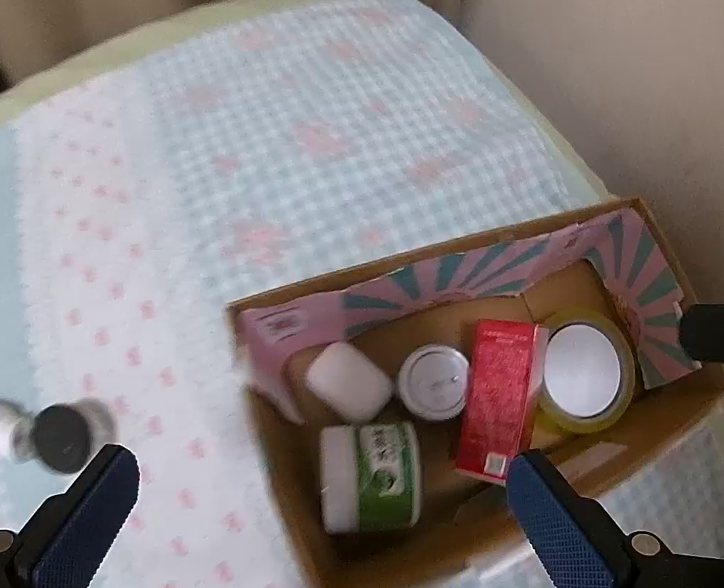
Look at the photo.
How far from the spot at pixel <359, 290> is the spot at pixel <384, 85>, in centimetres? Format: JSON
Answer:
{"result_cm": 29.5}
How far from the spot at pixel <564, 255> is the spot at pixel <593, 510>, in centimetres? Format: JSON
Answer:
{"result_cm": 28.4}
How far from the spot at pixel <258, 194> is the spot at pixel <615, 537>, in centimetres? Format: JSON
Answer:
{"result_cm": 36.5}
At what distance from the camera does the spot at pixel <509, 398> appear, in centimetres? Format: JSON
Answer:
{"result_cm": 25.5}
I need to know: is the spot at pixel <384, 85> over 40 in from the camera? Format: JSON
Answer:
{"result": false}
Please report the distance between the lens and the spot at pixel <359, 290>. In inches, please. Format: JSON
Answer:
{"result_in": 10.0}
